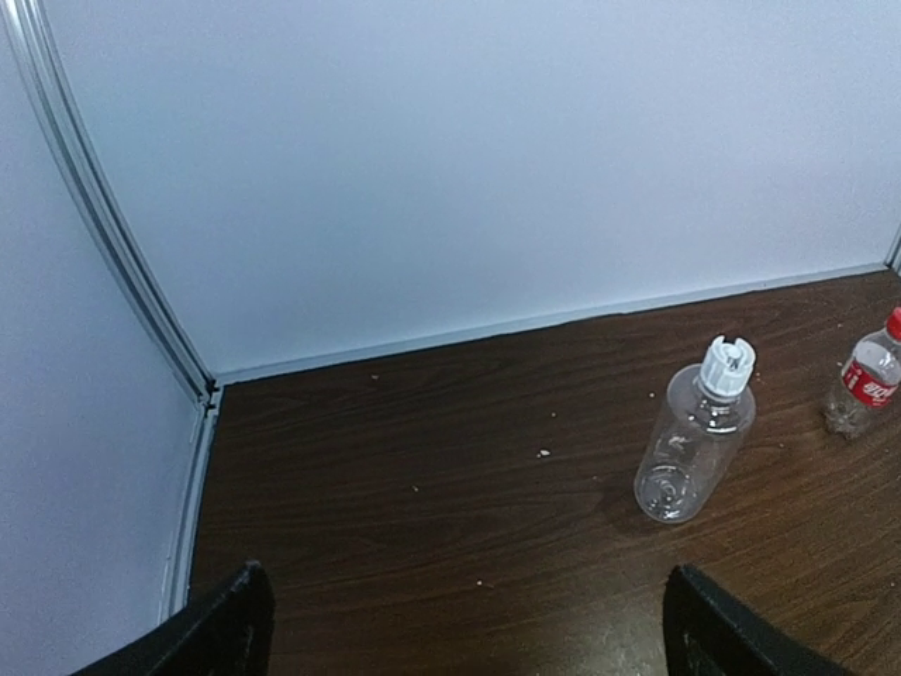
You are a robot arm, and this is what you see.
After mirroring the image top-to-bottom, is the white cap near <727, 366> on the left or right side?
(A) right
(B) left
A
To open up the sideways distance to the bottle near <708, 411>, should the arm shift left or right as seen by the wrist camera?
(A) left
(B) right
A
If this photo were cut into a left photo and a right photo, which one, left or right, would the white cap near <727, 366> mostly be missing from?
(A) right
(B) left
B
Scanning the camera image from right to left, does the bottle near <708, 411> show up later than the gripper?
(A) no
(B) yes
A
